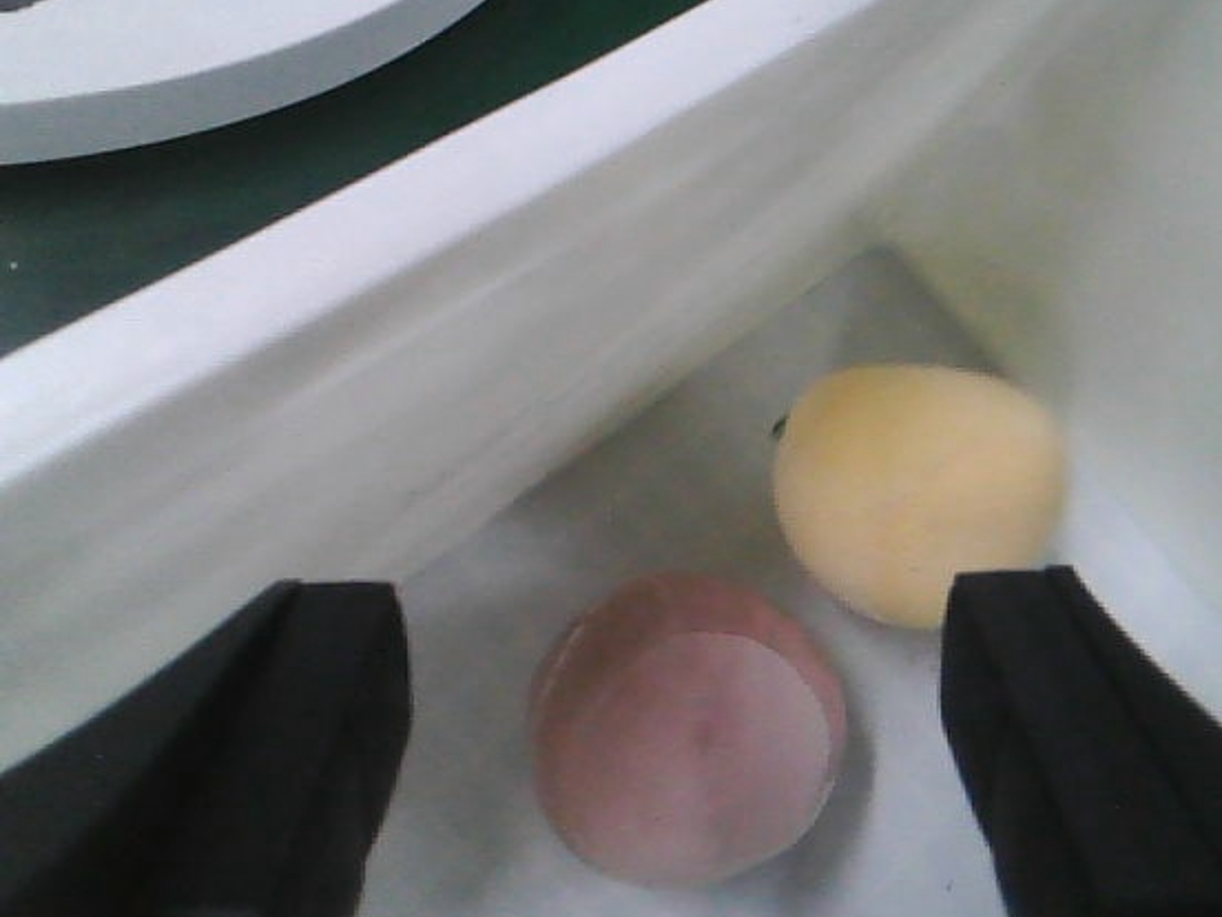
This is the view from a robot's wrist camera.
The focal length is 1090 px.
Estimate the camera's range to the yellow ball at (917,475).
29.7 cm
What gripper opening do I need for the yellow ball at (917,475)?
8.0 cm
